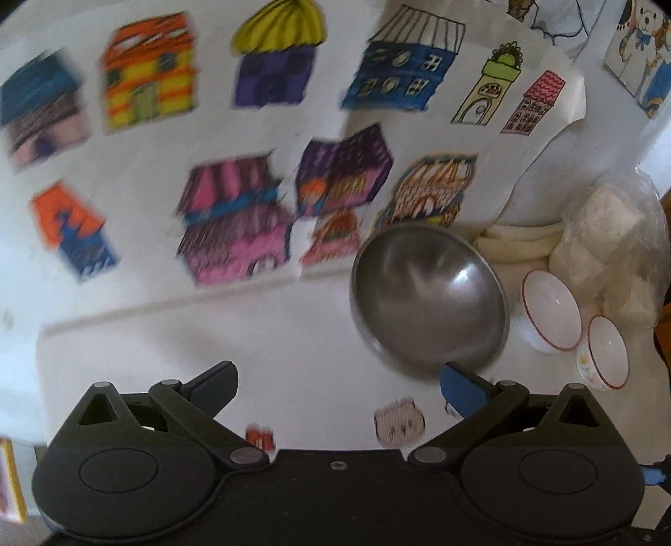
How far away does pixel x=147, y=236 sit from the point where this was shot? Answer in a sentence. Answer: The depth at pixel x=147, y=236 is 15.3 cm.
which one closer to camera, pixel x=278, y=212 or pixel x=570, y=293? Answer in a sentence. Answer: Of pixel x=278, y=212 and pixel x=570, y=293, the shallower in depth is pixel x=278, y=212.
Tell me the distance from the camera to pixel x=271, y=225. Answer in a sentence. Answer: The depth at pixel x=271, y=225 is 19.0 cm.
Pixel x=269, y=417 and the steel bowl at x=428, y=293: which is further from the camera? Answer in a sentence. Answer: When pixel x=269, y=417 and the steel bowl at x=428, y=293 are compared by camera distance, the farther is the steel bowl at x=428, y=293.
